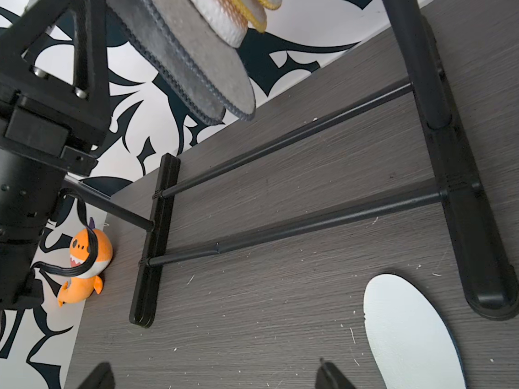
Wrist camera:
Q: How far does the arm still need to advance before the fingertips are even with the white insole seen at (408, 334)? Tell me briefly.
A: Close to 16.3 cm.
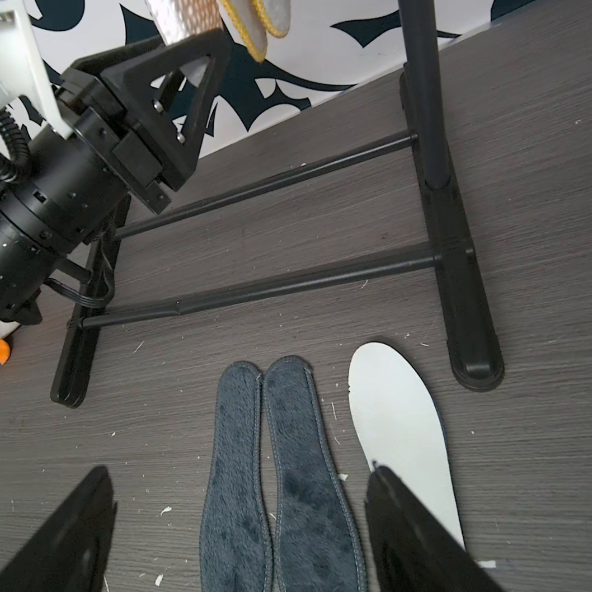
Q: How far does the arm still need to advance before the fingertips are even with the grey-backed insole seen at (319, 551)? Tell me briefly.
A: Close to 13.4 cm.
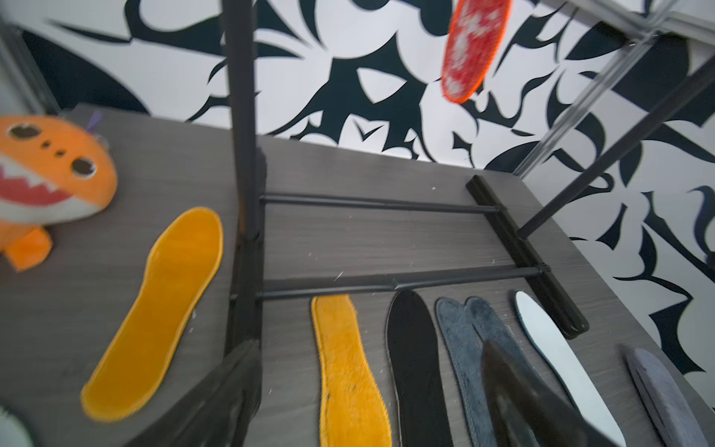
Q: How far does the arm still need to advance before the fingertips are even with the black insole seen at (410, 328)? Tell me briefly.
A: Close to 18.9 cm.
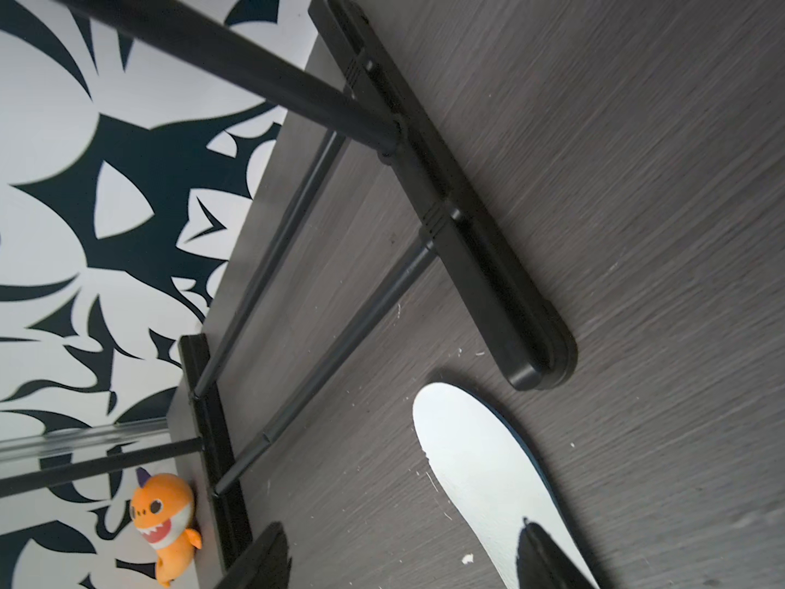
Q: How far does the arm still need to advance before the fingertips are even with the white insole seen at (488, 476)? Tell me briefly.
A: Close to 12.1 cm.
